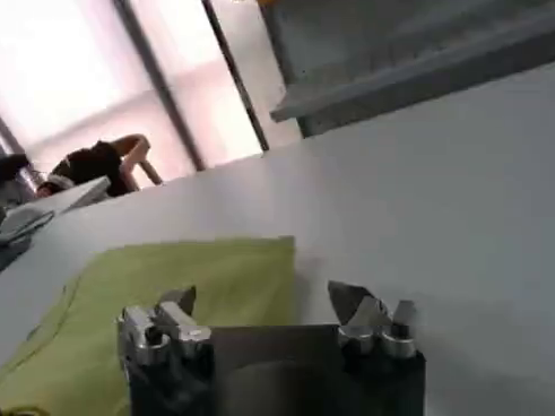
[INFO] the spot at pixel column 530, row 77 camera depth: 17.7 inches
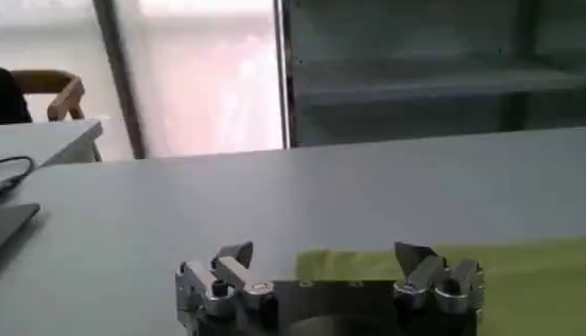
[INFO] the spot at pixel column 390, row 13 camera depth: 49.1 inches
